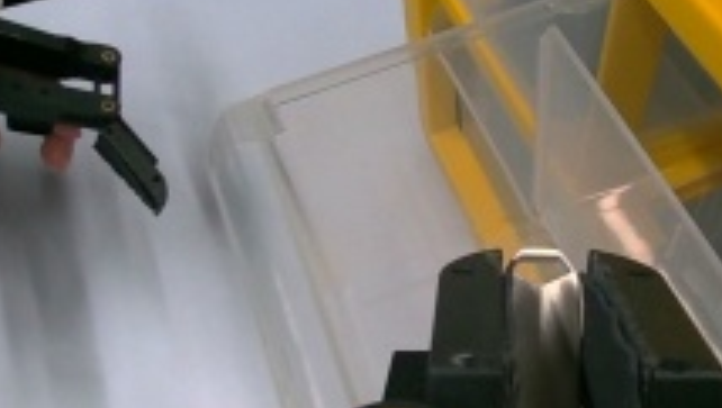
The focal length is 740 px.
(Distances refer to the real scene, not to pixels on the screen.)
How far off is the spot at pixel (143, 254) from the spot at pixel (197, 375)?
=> 75 millimetres
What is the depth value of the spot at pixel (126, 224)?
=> 394 millimetres
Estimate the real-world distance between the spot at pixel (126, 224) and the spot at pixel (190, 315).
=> 67 millimetres
